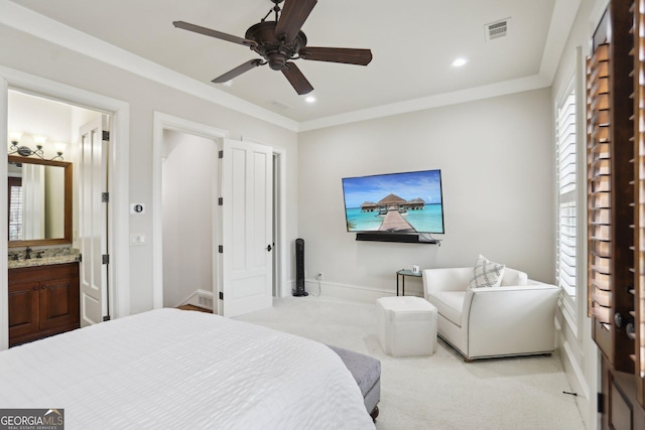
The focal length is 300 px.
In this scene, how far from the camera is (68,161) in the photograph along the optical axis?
3.94m

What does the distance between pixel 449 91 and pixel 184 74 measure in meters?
3.23

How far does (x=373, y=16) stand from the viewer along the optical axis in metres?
2.43

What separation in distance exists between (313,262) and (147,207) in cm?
276

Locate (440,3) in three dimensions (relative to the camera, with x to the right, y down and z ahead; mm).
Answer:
(897, -1604, 2285)

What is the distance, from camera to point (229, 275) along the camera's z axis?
3.87m

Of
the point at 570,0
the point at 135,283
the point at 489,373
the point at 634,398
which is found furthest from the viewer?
the point at 135,283

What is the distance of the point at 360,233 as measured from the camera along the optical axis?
4.54 meters

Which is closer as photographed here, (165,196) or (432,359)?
(432,359)

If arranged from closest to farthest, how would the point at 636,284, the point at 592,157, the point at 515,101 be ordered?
the point at 636,284 → the point at 592,157 → the point at 515,101

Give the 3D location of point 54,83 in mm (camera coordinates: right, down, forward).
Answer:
(-2198, -1084, 2477)

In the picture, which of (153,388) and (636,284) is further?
(153,388)

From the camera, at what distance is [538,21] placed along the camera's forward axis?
2486mm

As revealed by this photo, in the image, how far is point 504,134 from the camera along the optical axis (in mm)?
3676

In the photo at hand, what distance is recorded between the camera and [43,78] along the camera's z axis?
7.97 feet

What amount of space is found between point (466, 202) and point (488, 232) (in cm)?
45

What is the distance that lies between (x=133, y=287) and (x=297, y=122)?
3.52m

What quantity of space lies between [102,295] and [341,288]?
313 cm

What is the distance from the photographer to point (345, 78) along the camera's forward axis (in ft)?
11.5

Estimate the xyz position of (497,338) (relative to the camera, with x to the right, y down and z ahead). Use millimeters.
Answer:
(1565, 1110, 2699)

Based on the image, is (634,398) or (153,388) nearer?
(634,398)

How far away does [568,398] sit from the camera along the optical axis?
2168mm

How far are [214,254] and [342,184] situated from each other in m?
2.15
